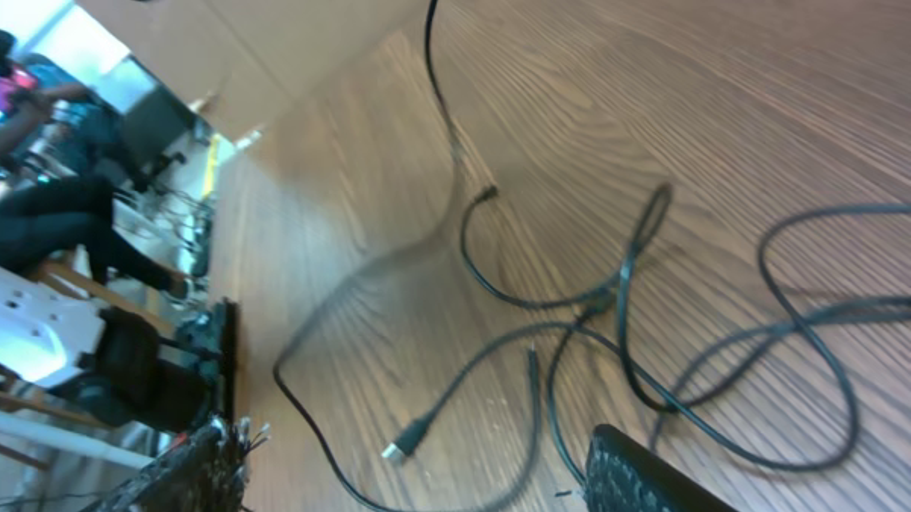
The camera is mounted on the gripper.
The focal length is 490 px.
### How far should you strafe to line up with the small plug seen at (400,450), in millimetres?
left: 18 millimetres

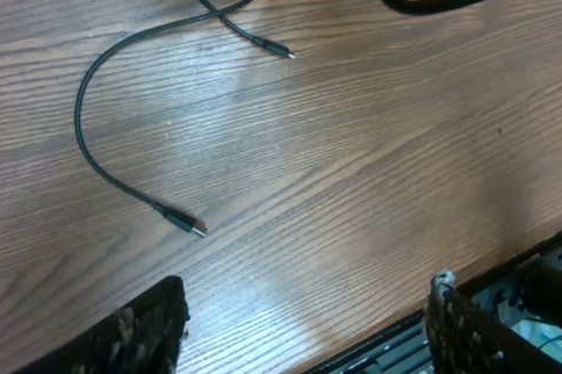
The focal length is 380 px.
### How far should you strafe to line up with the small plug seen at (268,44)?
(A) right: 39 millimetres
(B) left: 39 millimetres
(B)

